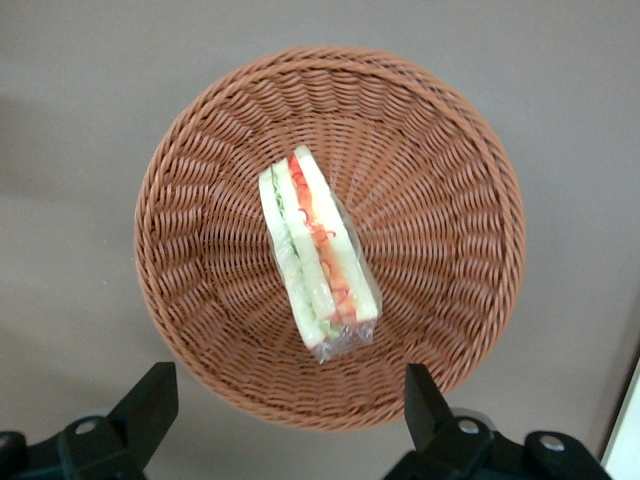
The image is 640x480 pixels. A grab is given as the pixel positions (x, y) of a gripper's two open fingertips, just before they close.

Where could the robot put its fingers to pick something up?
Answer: [[280, 305], [370, 245]]

